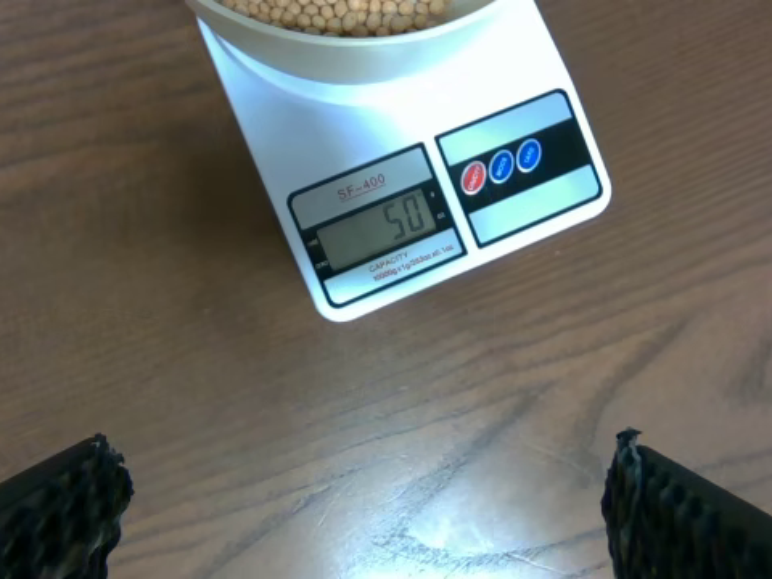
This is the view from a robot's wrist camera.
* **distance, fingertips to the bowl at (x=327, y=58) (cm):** 12.9
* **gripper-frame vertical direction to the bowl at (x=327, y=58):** up
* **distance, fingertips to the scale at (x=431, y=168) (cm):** 17.0
